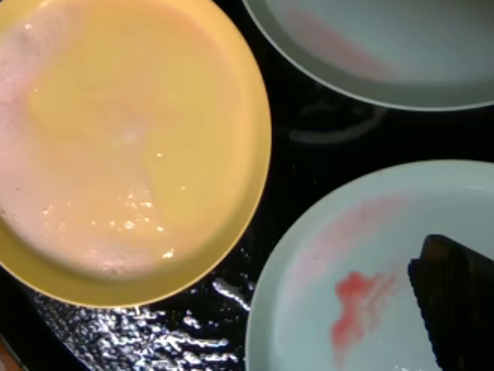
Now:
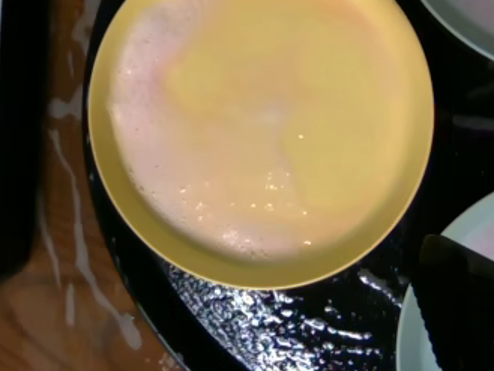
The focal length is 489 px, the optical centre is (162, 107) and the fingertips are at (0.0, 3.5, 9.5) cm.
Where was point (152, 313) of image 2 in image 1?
[15, 344]
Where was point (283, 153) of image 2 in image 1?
[142, 172]
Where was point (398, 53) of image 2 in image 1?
[241, 75]
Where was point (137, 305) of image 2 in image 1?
[0, 337]
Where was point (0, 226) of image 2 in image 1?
out of view
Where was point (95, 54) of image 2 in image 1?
out of view
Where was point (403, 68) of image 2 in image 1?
[245, 89]
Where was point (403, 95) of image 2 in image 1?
[246, 114]
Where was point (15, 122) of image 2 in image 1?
out of view
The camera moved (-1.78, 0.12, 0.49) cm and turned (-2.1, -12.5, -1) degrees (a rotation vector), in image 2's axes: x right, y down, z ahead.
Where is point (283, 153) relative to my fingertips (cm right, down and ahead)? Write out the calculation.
In image 1: (142, 172)
Lens distortion: small
With the camera's turn undone = (142, 172) rotated by (2.1, 12.5, 1) degrees = (248, 155)
Parallax in x = 248 - 283 = -35 px
Pixels from centre = 248 - 162 = 86 px
Depth = (focal length · move right - pixels from centre · move ahead) / parallax = (489 · (-1.78) - 86 · 0.49) / (-35) = (-870.42 - 42.14) / (-35) = -912.56 / (-35) = 26.1 cm
Right of the camera = (x - centre x) · depth / focal length = (283 - 162) · 26.1 / 489 = 6.5 cm
Down from the camera = (y - centre y) · depth / focal length = (153 - 107) · 26.1 / 489 = 2.5 cm
Offset = (right, down, depth) - fingertips = (6.5, 2.5, 26.1) - (0.0, 3.5, 9.5) = (6.5, -1.0, 16.6) cm
Between the fingers? no
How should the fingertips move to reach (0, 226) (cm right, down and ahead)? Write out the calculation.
In image 1: out of view, so can't triangulate
Estimated depth ≈ 31.9 cm
Right of the camera = (x - centre x) · depth / focal length = (0 - 162) · 31.9 / 489 = -10.6 cm
Down from the camera = (y - centre y) · depth / focal length = (226 - 107) · 31.9 / 489 = 7.8 cm
Offset = (right, down, depth) - fingertips = (-10.6, 7.8, 31.9) - (0.0, 3.5, 9.5) = (-10.6, 4.3, 22.4) cm
Between the fingers? no
